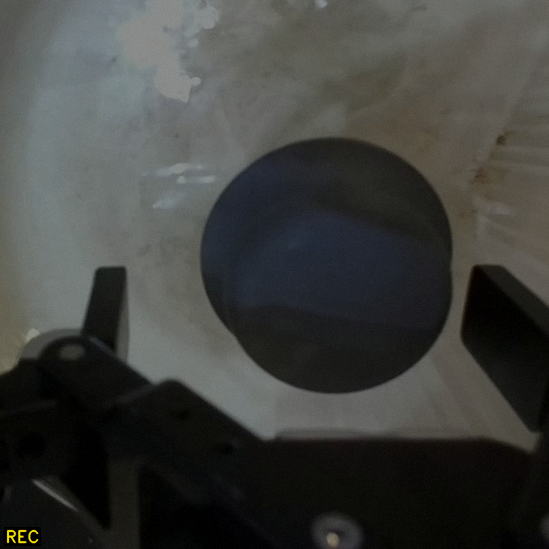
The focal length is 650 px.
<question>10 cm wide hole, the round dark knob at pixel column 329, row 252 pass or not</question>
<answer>Yes.</answer>
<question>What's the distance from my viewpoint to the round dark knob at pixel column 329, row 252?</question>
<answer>14.7 cm.</answer>
